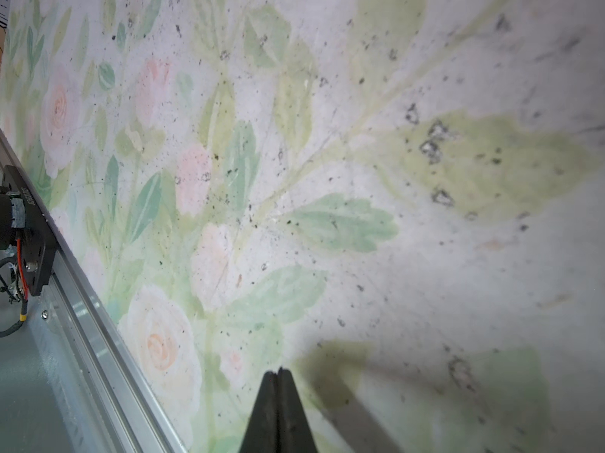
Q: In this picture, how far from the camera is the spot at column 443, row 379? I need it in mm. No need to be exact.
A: About 84 millimeters
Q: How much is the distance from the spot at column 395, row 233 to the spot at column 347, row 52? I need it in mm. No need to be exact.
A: About 70 millimeters
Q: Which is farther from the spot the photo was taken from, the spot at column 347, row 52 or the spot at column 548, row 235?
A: The spot at column 347, row 52
